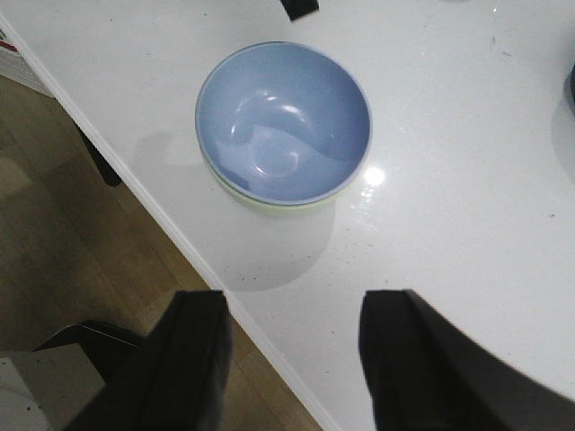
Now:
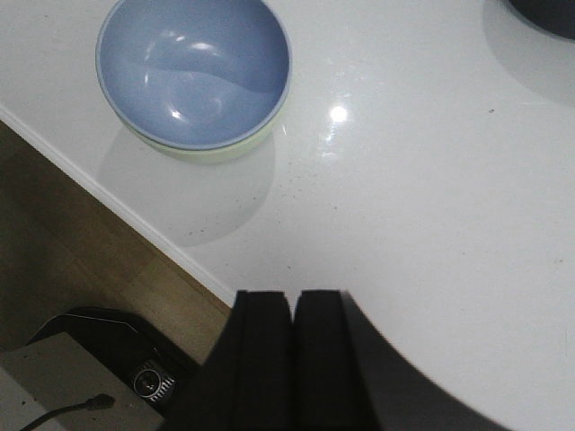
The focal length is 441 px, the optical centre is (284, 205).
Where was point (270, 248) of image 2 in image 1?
[317, 309]
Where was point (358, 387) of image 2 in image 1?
on the gripper
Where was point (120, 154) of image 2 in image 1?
[192, 191]
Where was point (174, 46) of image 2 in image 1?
[265, 104]
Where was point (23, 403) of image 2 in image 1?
[28, 409]
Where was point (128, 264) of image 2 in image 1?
[149, 287]
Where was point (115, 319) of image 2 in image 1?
[126, 339]
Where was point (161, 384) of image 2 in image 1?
hidden
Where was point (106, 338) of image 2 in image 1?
[114, 358]
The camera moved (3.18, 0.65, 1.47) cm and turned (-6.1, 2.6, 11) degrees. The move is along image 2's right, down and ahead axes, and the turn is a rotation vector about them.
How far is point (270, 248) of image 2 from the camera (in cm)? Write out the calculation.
In image 1: (317, 309)
Lens distortion: small
Corrected for the turn = (317, 309) rotated by (6.1, -2.6, -11) degrees = (311, 254)
Shift in x = 311 - 270 = 41 px
Pixels from centre = 311 - 284 = 27 px
Depth = (focal length · move right - pixels from centre · move ahead) / shift = (441 · 3.18 - 27 · 1.47) / 41 = (1402.38 - 39.69) / 41 = 1362.69 / 41 = 33.2 cm
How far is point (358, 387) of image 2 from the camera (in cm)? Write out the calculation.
In image 1: it moves with the camera, so can't triangulate
Depth ≈ 8.0 cm
